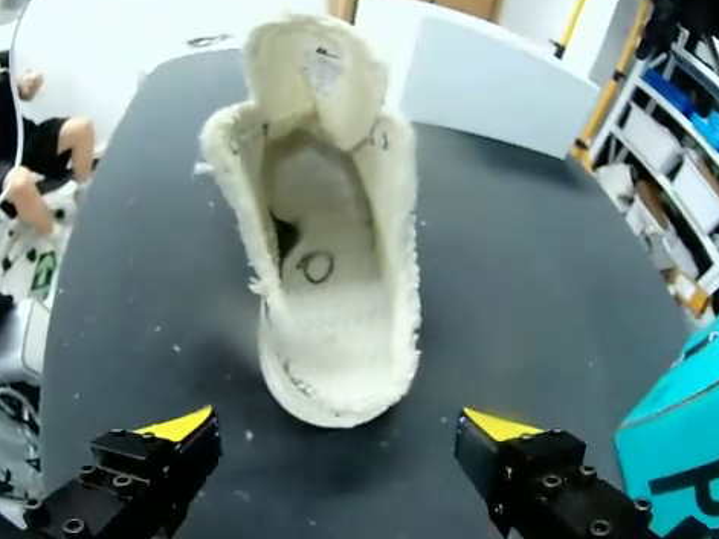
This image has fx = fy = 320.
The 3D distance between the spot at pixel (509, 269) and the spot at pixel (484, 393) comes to 11.0 centimetres.
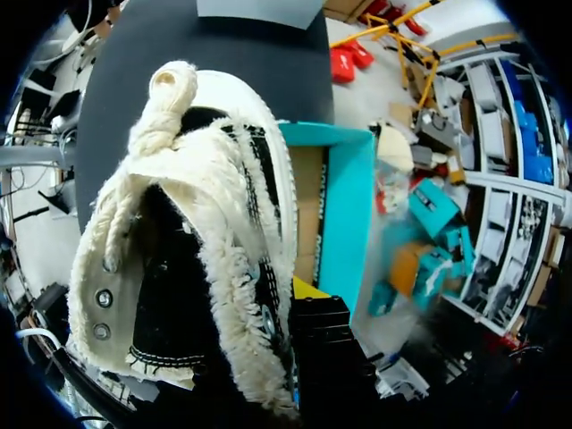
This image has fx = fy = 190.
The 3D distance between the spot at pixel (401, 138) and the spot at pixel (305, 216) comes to 116.9 centimetres.
